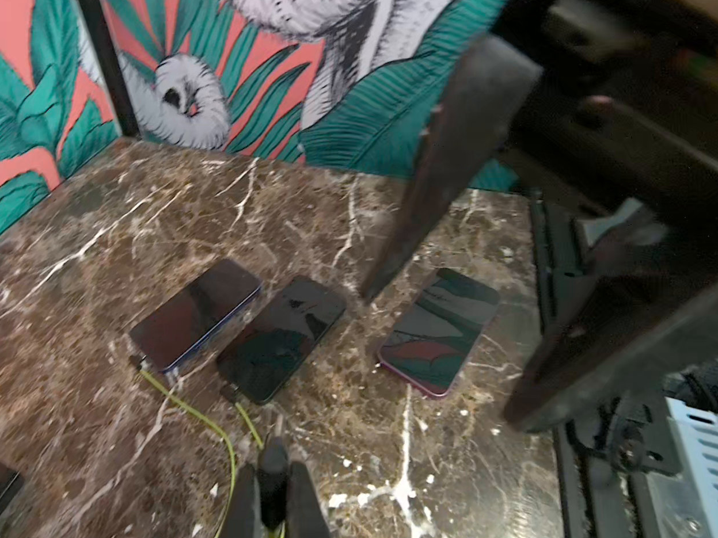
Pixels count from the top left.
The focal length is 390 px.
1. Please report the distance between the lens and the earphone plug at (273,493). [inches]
3.3 inches.
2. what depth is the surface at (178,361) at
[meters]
0.368 meters.
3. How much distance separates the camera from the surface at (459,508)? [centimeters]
32.5 centimeters.
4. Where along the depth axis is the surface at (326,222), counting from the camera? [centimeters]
54.3 centimeters.
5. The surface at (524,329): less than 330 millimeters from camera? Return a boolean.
False
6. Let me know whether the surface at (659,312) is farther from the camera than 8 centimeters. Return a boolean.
True
